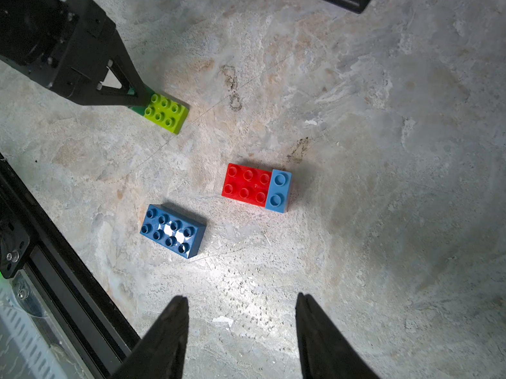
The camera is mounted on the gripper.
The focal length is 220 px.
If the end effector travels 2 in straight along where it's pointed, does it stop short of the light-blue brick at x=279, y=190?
yes

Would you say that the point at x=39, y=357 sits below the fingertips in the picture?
yes

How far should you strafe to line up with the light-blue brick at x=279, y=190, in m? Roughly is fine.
0.03 m to the right

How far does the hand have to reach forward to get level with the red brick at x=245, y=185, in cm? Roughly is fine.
12 cm

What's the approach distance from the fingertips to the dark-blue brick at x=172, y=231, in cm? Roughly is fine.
11 cm

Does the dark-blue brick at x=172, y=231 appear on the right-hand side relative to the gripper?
no

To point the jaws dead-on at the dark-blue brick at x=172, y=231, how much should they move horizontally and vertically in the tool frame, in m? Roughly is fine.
0.07 m to the left, 0.05 m down

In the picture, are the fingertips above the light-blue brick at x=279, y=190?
no

